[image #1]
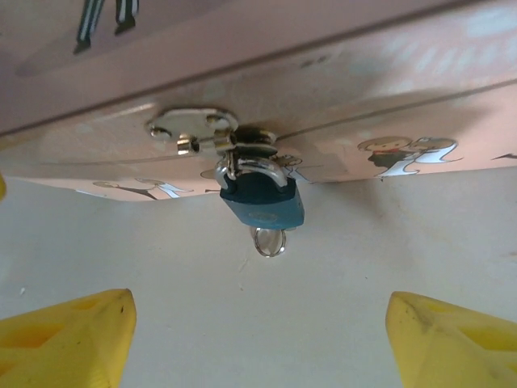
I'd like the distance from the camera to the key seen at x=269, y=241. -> 13.7 centimeters
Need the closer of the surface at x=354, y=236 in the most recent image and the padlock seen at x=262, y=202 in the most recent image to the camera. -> The padlock seen at x=262, y=202 in the most recent image
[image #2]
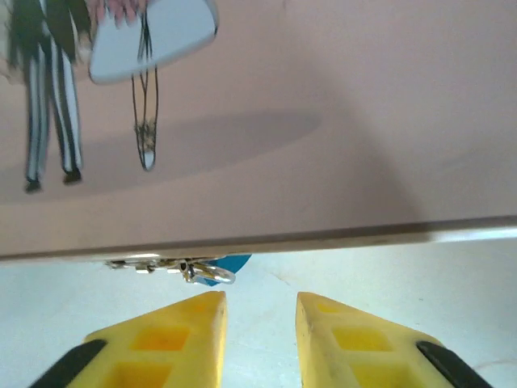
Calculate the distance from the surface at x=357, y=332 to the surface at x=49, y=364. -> 21.3 centimeters
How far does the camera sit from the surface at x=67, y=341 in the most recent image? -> 19.3 centimeters
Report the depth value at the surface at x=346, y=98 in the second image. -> 5.4 centimeters
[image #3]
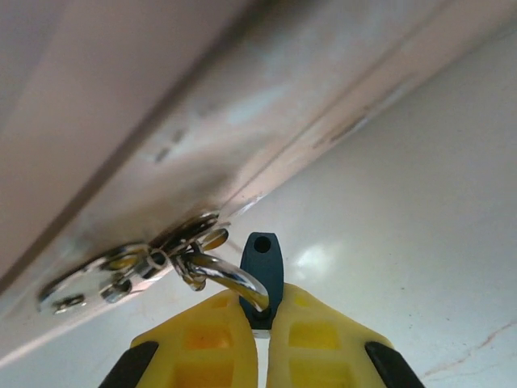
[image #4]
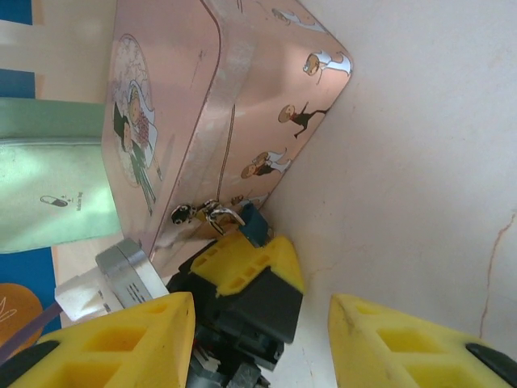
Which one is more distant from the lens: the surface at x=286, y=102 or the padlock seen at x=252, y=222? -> The padlock seen at x=252, y=222
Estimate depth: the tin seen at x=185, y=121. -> 17.1 centimeters
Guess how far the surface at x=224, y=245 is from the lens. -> 25.0 centimeters
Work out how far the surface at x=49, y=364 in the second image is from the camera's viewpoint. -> 19.8 centimeters
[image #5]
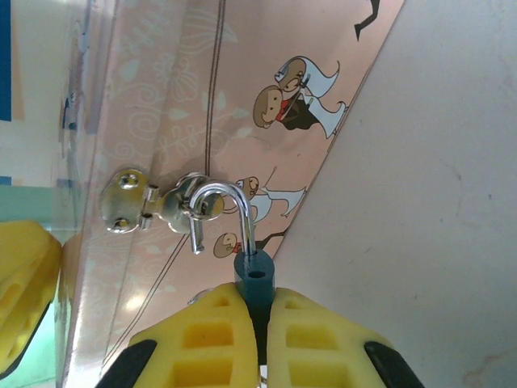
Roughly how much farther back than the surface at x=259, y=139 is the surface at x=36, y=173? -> 44.4 centimeters
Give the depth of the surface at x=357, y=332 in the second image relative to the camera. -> 7.1 centimeters
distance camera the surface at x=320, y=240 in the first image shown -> 12.8 centimeters
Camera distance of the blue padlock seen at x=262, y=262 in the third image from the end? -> 8.7 centimeters
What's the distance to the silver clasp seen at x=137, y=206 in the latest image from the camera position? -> 8.8 centimeters
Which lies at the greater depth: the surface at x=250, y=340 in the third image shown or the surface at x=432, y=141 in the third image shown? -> The surface at x=432, y=141 in the third image shown
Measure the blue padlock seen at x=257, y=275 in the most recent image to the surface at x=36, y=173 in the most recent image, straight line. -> 60.6 centimeters
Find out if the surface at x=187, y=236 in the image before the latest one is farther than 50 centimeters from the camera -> No
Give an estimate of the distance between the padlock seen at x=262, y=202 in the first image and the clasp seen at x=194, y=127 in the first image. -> 3.2 centimeters
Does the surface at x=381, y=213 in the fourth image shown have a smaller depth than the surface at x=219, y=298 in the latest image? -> No
